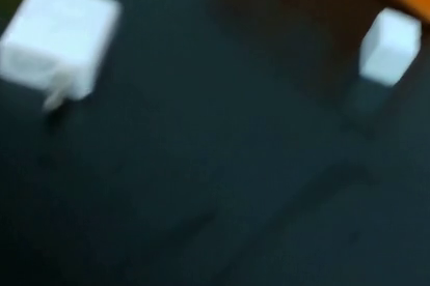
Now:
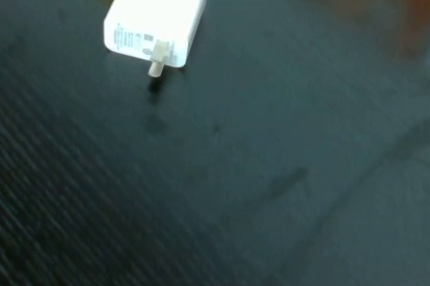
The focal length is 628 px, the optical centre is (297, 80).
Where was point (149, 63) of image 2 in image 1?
[45, 96]
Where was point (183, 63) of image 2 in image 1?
[85, 96]
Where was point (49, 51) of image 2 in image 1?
out of view
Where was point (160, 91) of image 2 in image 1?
[59, 125]
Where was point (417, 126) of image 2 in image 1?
[331, 170]
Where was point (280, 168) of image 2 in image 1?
[186, 212]
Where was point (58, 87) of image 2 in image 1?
out of view
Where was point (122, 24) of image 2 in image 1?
[16, 51]
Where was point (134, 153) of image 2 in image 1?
[22, 194]
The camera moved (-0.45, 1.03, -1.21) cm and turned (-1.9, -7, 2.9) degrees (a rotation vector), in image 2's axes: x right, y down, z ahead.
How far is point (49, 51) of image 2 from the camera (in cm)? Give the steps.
Same point in image 1: out of view, so can't triangulate
Estimated depth ≈ 33.2 cm
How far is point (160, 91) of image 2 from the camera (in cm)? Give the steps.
Same point in image 1: (59, 125)
Lens distortion: small
With the camera's turn undone = (59, 125) rotated by (1.9, 7, -2.9) degrees = (146, 112)
Parallax in y = 112 - 91 = 21 px
Pixels from centre = 112 - 80 = 32 px
Depth = (focal length × move down - pixels from centre × move ahead) / parallax = (628 × 1.03 - 32 × (-1.21)) / 21 = (646.84 - (-38.72)) / 21 = 685.56 / 21 = 32.6 cm
